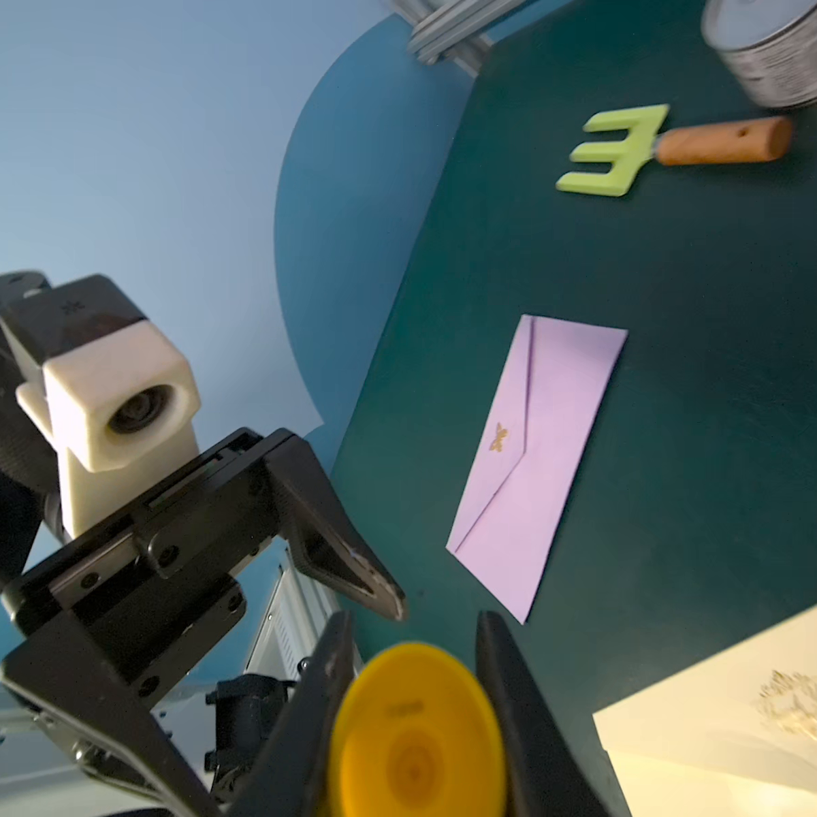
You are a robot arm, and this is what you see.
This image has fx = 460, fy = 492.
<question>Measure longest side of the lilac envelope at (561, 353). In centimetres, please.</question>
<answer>22.1 cm.</answer>
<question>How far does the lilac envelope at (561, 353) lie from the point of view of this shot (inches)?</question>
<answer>15.2 in.</answer>
